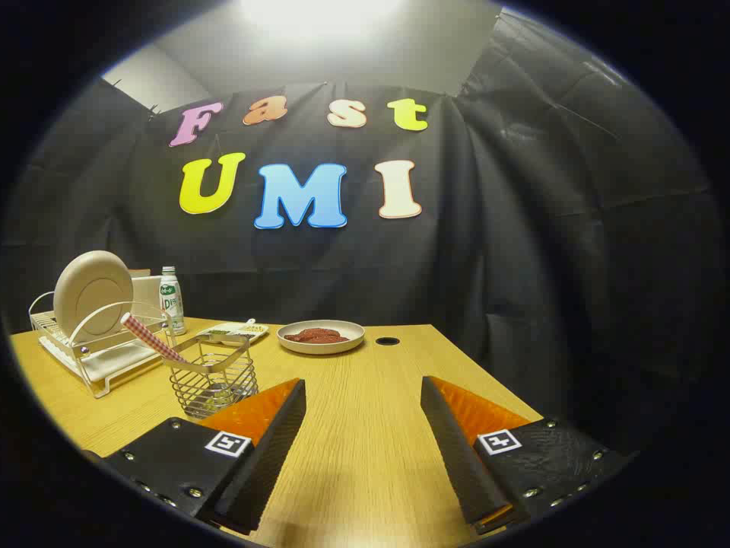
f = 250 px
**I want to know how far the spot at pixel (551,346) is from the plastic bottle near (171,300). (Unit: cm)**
106.4 cm

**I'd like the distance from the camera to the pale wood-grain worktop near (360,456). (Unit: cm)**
16.1 cm

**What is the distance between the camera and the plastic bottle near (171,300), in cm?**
48.2 cm

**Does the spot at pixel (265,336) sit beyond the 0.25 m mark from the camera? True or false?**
True

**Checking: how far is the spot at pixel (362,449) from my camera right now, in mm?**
172 mm

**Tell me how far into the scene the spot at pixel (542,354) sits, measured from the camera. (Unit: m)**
0.587 m

